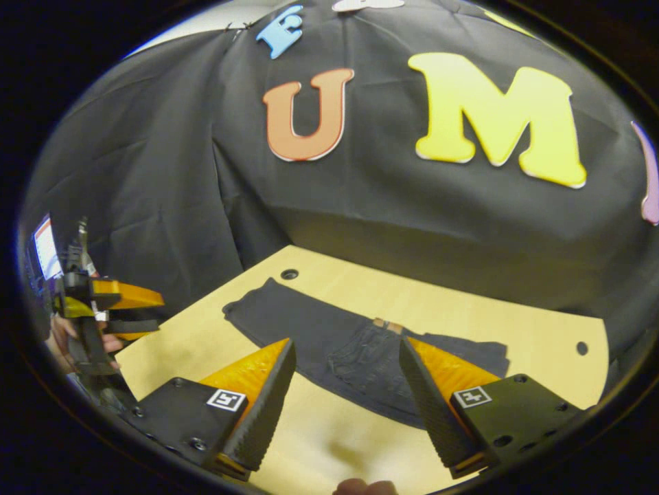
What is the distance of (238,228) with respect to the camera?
2.836ft

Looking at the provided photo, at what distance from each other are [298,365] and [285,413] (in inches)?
4.26

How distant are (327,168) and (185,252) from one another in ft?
2.244

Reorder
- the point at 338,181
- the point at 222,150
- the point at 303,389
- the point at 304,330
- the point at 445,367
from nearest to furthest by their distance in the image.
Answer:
the point at 445,367, the point at 303,389, the point at 304,330, the point at 338,181, the point at 222,150

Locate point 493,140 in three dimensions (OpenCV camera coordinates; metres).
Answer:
(0.304, -0.235, 0.289)

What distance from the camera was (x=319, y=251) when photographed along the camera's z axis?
0.738 metres

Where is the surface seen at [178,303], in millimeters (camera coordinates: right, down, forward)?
(-690, 279, 813)

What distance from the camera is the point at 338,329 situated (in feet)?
1.353

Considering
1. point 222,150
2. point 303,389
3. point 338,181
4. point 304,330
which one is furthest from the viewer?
point 222,150

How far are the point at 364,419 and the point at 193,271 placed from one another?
0.879 m

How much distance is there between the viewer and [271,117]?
57.3 centimetres

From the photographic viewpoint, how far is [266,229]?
32.71 inches

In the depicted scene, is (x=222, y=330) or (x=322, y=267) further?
(x=322, y=267)

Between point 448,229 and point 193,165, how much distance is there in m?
0.901

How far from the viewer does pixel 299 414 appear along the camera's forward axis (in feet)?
0.837

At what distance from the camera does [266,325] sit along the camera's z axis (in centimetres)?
44.1

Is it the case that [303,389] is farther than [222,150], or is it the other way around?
[222,150]

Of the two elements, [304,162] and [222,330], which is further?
[304,162]

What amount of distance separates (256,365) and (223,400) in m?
0.043

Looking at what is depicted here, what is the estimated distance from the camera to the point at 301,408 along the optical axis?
0.874 feet

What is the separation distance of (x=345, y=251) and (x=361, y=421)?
510mm

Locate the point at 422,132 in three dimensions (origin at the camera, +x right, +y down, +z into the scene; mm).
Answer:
(185, -271, 372)

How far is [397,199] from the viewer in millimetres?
472
